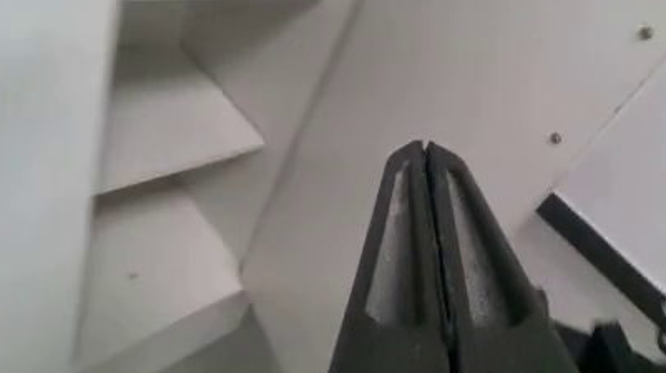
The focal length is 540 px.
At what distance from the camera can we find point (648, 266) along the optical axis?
138.4 centimetres

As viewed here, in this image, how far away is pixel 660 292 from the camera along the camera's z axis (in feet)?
4.37

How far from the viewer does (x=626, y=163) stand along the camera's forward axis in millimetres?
1345

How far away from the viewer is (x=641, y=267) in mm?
1397

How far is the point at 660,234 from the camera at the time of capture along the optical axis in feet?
4.40

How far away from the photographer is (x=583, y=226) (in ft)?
4.74

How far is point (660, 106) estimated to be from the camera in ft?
4.12

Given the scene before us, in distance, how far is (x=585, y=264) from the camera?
1440mm
